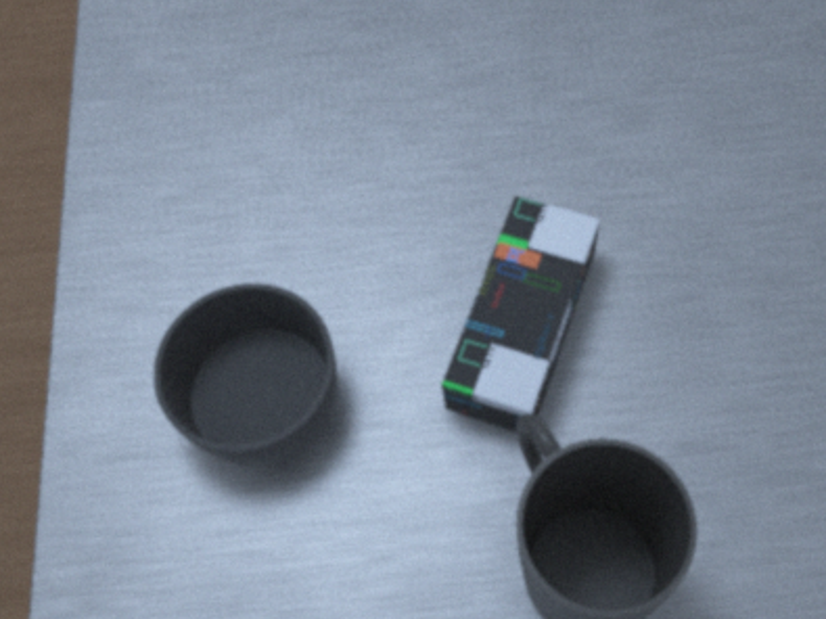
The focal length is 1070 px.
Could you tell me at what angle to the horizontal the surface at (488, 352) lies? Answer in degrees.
0 deg.
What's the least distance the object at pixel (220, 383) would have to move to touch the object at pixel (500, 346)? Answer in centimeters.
6.1 centimetres.
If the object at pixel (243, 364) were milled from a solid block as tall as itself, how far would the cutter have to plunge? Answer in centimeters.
4.6 centimetres.
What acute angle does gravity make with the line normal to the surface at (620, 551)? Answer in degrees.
0 deg.
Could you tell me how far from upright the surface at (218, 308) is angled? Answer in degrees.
5 deg.
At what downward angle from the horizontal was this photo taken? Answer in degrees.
64 deg.
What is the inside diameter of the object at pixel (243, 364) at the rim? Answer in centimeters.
9.5 centimetres.
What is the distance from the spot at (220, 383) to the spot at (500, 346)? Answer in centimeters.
17.5 centimetres.
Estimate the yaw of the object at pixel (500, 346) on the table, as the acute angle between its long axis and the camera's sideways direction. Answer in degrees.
69 deg.
